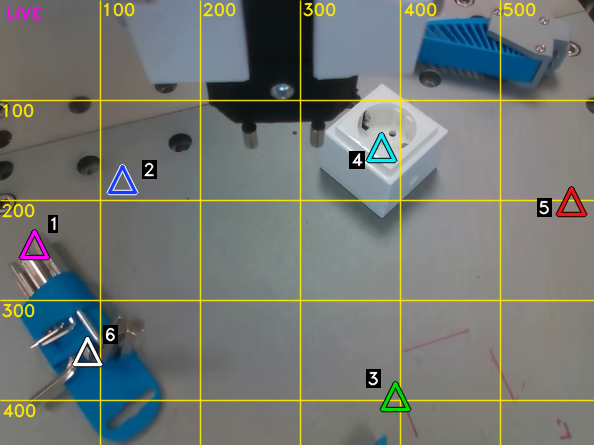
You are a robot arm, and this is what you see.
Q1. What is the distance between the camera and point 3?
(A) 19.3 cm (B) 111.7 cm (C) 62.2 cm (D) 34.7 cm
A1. (D)

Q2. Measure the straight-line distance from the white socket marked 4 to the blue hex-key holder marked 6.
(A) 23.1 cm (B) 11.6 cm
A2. (A)

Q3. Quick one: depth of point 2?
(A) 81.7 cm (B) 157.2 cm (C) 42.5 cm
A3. (C)

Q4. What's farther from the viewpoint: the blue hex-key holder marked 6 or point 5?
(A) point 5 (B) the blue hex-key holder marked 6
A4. (A)

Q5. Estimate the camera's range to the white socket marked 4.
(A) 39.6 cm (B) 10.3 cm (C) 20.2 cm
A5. (A)

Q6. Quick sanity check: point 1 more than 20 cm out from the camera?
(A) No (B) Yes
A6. (B)

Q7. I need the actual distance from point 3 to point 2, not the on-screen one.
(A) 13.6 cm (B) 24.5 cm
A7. (B)

